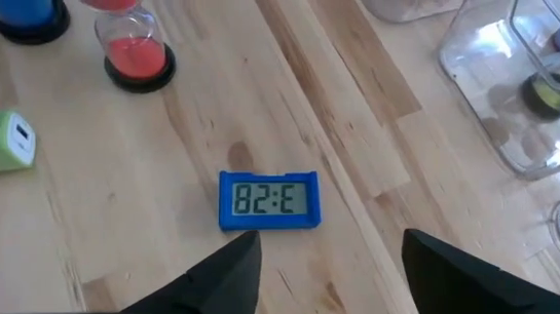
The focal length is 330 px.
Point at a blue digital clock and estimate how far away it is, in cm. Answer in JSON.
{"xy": [270, 200], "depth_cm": 20.8}
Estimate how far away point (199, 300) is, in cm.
6.2
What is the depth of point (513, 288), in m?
0.066
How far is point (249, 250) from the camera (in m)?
0.088
